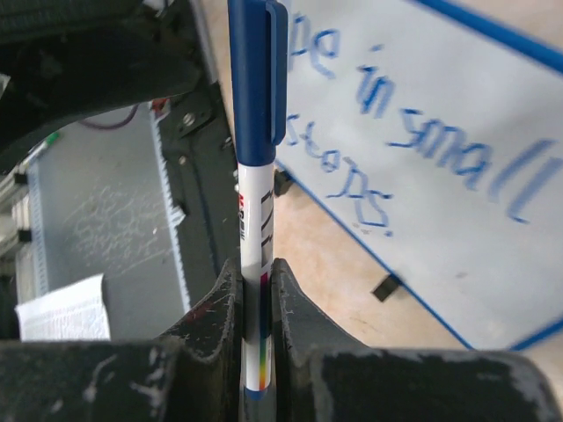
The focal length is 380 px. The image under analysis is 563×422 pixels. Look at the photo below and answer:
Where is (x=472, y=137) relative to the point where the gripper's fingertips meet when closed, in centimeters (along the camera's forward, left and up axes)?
(3.3, -9.8, 5.6)

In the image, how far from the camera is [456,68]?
17.0 cm

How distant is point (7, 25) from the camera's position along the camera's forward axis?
9.6 cm

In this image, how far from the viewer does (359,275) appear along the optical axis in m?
0.36

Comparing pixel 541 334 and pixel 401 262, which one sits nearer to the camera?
pixel 541 334

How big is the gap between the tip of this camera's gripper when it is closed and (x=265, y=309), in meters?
0.03

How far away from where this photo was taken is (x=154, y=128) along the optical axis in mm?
539

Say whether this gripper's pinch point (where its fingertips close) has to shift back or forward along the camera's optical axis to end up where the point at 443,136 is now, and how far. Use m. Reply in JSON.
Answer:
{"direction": "forward", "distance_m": 0.047}

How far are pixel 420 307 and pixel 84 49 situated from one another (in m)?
0.30

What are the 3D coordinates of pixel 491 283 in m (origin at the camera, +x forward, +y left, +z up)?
(0.226, -0.124, -0.043)

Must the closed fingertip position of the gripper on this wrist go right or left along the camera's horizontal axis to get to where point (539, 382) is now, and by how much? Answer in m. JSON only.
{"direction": "right", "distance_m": 0.031}

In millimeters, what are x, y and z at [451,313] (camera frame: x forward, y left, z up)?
(276, -123, -74)

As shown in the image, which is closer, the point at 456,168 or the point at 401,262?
the point at 456,168

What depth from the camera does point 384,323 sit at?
343mm

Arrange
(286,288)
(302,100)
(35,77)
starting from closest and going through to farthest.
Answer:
(286,288) < (35,77) < (302,100)

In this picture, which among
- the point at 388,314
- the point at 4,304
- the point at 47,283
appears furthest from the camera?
the point at 4,304

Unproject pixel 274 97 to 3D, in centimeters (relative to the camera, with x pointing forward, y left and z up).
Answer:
(9.1, 0.2, 2.7)

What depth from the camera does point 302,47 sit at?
25.2 cm

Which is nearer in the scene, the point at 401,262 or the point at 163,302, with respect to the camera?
the point at 401,262

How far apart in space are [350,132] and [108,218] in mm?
457

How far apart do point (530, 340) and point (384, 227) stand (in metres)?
0.11

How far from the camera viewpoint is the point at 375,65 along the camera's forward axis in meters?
0.21

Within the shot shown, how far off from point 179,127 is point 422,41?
38.7 cm

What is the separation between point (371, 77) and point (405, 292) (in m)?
0.20

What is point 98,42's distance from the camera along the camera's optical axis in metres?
0.18

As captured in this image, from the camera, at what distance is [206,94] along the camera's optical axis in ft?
1.59
